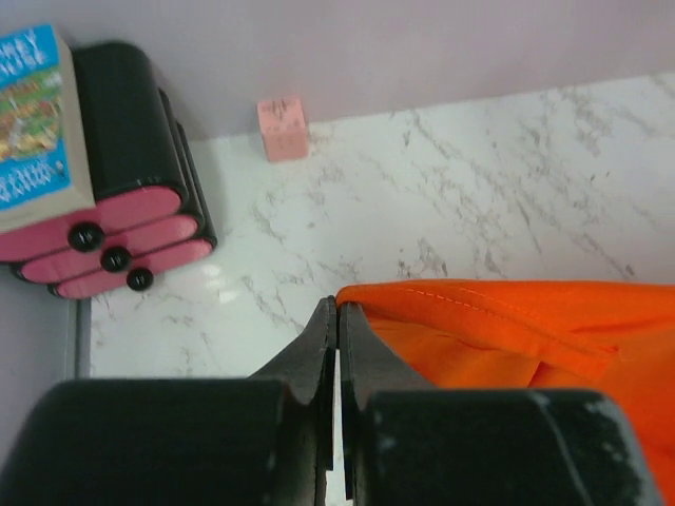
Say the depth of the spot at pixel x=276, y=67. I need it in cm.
52 cm, roughly.

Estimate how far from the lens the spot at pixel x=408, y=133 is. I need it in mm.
624 mm, roughly.

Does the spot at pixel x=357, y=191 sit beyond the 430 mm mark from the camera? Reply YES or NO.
YES

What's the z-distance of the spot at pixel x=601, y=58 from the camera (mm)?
It's roughly 623 mm from the lens.

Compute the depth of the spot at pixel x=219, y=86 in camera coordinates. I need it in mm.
Approximately 527 mm.

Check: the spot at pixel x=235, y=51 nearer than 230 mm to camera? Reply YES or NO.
NO

